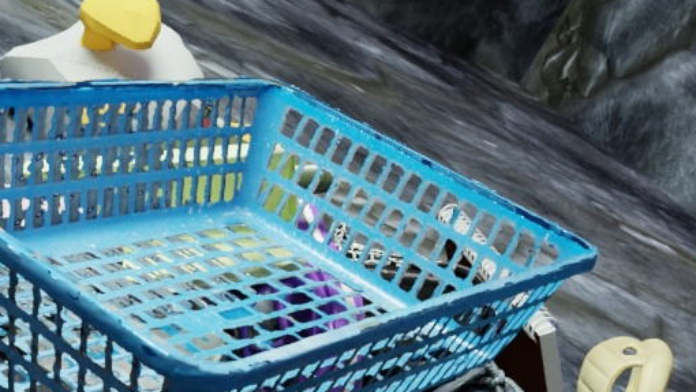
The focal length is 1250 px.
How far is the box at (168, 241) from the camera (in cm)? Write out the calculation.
Edge pixels: (31, 248), (301, 209)
Actual span ≈ 18.4 cm
Apparent span = sqrt((301 - 31)^2 + (248 - 209)^2) = 273 px
Depth = focal length * actual span / apparent span = 1250 * 18.4 / 273 = 84.2 cm
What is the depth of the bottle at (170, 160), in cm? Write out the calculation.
Edge pixels: (41, 173), (329, 169)
Actual span ≈ 21.0 cm
Apparent span = sqrt((329 - 41)^2 + (173 - 169)^2) = 288 px
Depth = focal length * actual span / apparent span = 1250 * 21.0 / 288 = 91.1 cm
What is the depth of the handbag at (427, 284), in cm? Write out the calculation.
Edge pixels: (355, 238), (489, 316)
Actual span ≈ 11.9 cm
Apparent span = sqrt((489 - 355)^2 + (316 - 238)^2) = 155 px
Depth = focal length * actual span / apparent span = 1250 * 11.9 / 155 = 96.0 cm
